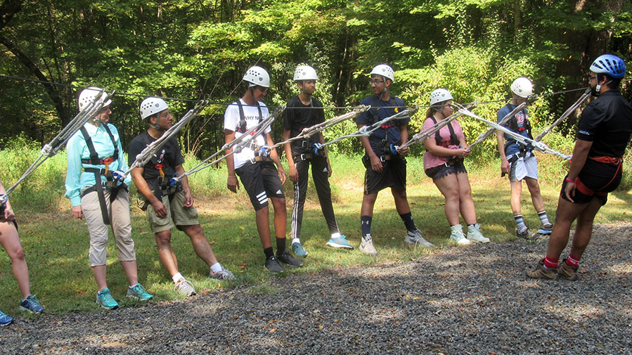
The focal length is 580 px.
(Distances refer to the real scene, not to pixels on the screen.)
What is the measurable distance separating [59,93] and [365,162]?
828 inches

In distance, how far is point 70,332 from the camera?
189 inches

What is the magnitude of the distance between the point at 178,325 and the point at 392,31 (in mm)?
19298

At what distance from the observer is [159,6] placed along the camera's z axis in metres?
23.9

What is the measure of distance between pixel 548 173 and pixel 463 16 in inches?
287

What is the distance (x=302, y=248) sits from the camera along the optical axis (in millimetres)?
7349

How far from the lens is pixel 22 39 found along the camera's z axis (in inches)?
965

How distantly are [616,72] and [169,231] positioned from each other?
4.56 meters

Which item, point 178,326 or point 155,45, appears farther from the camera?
point 155,45

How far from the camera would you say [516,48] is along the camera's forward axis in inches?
697

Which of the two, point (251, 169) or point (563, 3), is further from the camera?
point (563, 3)

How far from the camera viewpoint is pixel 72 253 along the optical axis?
792 cm

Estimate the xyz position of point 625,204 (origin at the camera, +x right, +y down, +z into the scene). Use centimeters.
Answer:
(616, 53, 1147)

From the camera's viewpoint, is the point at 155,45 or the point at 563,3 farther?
the point at 155,45

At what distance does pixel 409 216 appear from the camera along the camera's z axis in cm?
783

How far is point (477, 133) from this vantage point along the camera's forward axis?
16.2 meters

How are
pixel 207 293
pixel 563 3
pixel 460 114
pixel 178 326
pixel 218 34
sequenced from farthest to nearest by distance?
pixel 218 34 → pixel 563 3 → pixel 460 114 → pixel 207 293 → pixel 178 326

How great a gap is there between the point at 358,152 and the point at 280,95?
8.18 m

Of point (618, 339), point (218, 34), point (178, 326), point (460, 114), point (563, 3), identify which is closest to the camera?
point (618, 339)

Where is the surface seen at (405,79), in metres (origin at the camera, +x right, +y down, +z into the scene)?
(2.95, -3.22, 18.86)

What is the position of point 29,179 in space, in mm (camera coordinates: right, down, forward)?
(-6026, 43, 12183)

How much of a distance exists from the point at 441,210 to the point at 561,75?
1124 centimetres

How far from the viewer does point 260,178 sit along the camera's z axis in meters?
6.50
